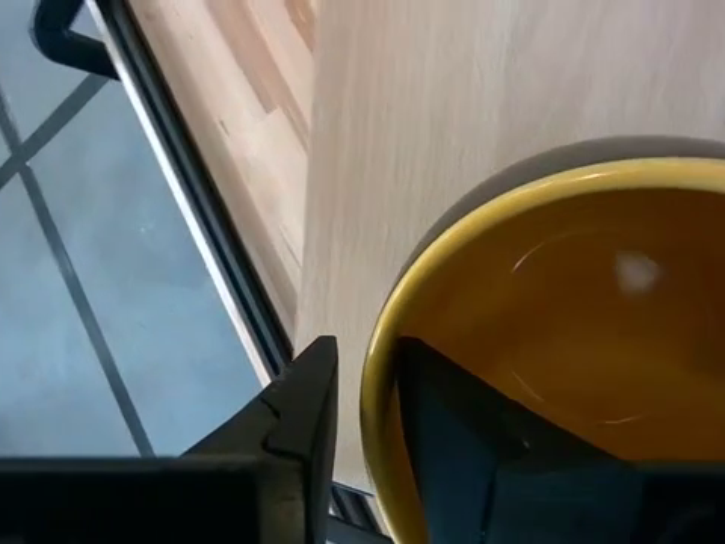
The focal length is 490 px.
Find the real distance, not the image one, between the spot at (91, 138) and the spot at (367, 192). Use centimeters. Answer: 152.7 centimeters
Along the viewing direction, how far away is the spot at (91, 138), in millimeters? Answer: 1434 millimeters
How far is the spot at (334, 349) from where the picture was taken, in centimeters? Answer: 9.8 centimeters
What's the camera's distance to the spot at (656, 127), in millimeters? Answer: 168 millimeters
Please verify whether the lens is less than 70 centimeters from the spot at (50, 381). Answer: no
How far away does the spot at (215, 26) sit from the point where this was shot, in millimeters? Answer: 358 millimeters
